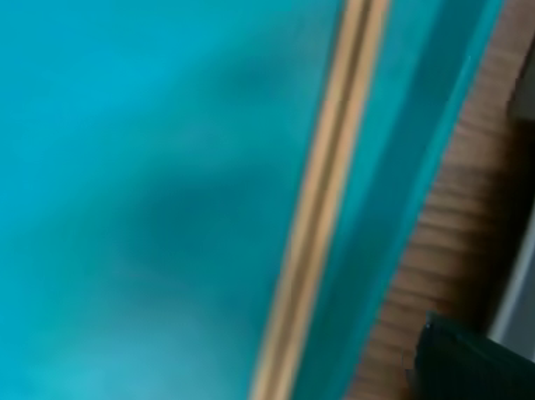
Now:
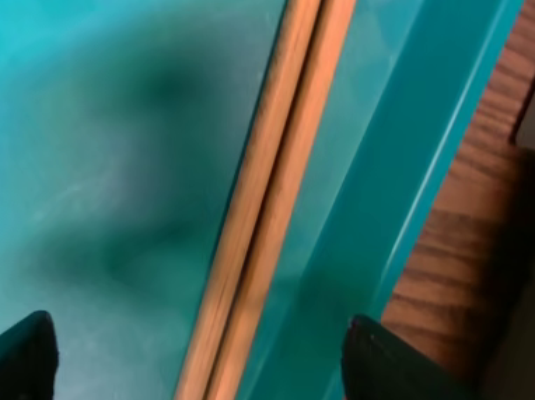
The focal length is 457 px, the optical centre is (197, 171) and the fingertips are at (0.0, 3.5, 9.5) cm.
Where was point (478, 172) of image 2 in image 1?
[484, 136]
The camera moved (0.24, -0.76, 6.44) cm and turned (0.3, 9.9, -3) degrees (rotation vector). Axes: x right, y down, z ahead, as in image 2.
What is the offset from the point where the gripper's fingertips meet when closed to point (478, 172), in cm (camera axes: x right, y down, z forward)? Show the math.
Match in image 1: (484, 136)
Lens distortion: small
With the camera's turn undone = (484, 136) rotated by (-0.3, -9.9, 3) degrees = (385, 153)
Shift in x = 385 − 478 = -93 px
Pixels from centre = 385 − 197 = 188 px
Depth = (focal length × move right − pixels from centre × move ahead) ÷ shift = (457 × 0.24 − 188 × 6.44) ÷ (-93) = (109.68 − 1210.72) ÷ (-93) = -1101.04 ÷ (-93) = 11.8 cm
Right of the camera = (x − centre x) × depth ÷ focal length = (478 − 197) × 11.8 ÷ 457 = 7.3 cm
Down from the camera = (y − centre y) × depth ÷ focal length = (172 − 171) × 11.8 ÷ 457 = 0.0 cm
Offset = (right, down, depth) − fingertips = (7.3, 0.0, 11.8) − (0.0, 3.5, 9.5) = (7.3, -3.5, 2.3) cm
Between the fingers? no
